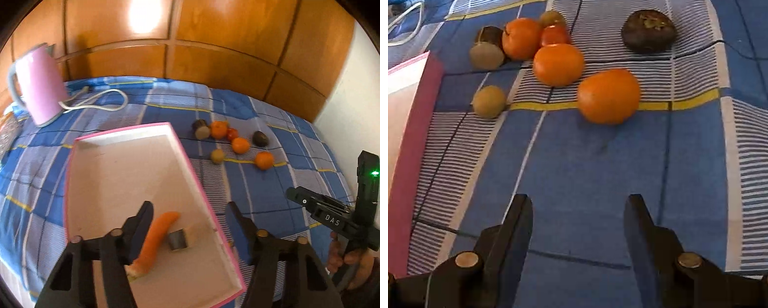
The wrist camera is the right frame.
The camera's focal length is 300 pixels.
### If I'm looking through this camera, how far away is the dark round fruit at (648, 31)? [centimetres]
21.0 centimetres

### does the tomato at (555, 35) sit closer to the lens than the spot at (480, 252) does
No

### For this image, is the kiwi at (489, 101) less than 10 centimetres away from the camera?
No

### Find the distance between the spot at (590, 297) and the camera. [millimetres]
145 millimetres

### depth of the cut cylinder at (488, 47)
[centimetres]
25.4 centimetres

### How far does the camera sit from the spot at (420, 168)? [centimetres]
23.2 centimetres

